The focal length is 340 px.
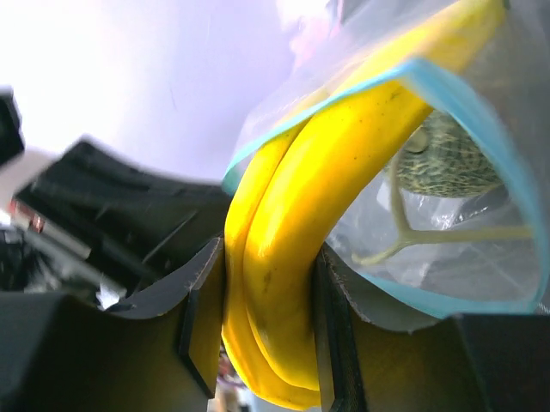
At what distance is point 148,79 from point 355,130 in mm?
595

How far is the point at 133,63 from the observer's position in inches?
22.77

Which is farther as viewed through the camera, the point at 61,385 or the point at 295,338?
the point at 295,338

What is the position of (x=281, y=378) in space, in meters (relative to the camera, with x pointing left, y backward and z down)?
(-0.002, -0.133, 0.069)

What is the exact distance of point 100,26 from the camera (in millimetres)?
535

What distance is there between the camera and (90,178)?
19.4 centimetres

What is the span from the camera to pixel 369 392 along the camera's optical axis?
66 mm

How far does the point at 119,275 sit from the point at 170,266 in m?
0.030

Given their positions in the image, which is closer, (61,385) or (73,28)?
(61,385)

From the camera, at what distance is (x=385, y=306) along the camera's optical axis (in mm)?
74

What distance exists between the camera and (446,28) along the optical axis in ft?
0.321

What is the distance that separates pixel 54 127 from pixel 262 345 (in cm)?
64.1

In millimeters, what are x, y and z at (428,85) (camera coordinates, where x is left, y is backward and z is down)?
(-43, -95, -34)

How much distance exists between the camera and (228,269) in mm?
125

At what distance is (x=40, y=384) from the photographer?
33 millimetres

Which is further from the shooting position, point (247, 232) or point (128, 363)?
point (247, 232)

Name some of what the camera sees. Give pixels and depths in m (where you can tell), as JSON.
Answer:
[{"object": "banana", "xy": [330, 162], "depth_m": 0.102}, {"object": "zipper", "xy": [468, 112]}]

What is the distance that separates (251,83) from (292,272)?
1.990 feet
